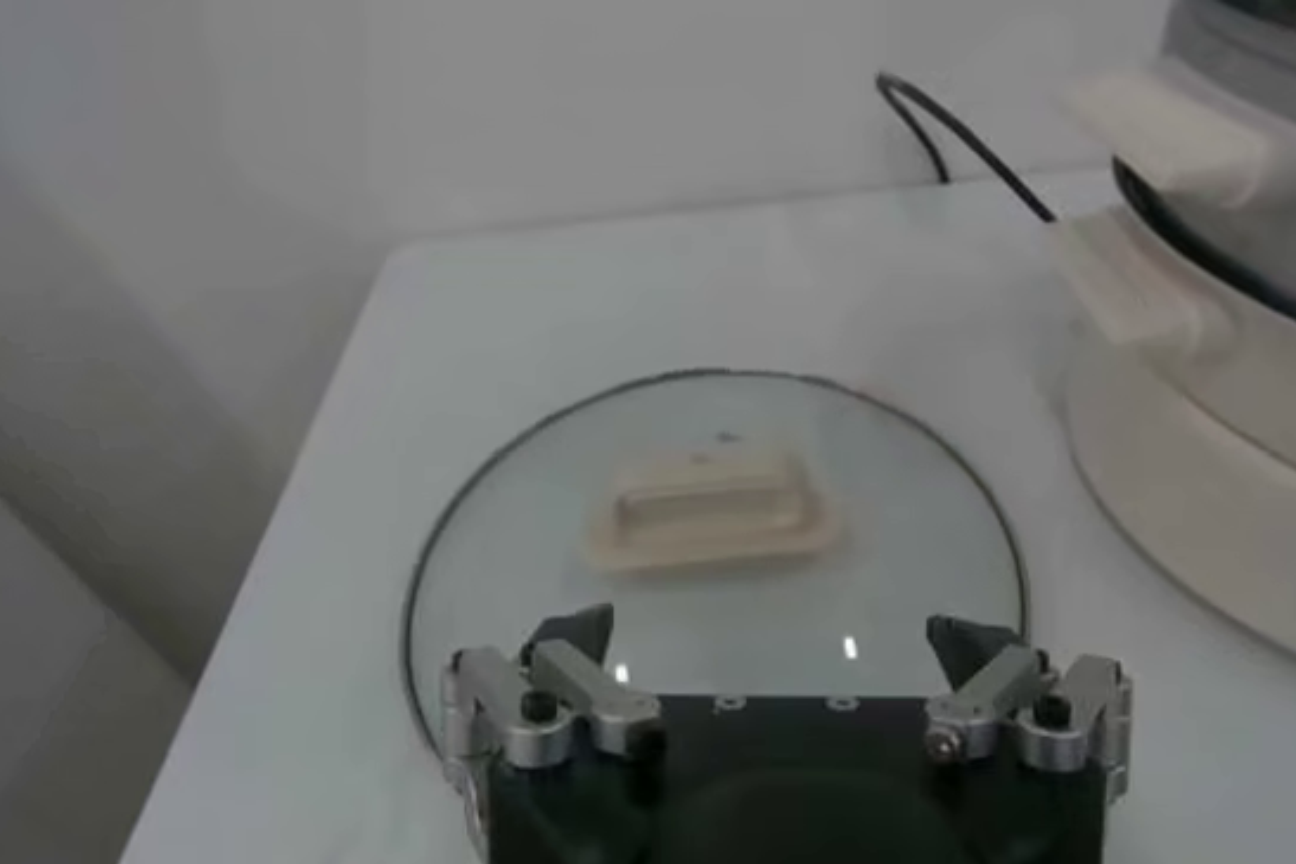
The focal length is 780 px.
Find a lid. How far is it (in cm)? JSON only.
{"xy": [740, 503], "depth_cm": 33.8}
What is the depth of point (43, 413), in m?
0.64
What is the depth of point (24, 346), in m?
0.60
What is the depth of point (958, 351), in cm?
47.3
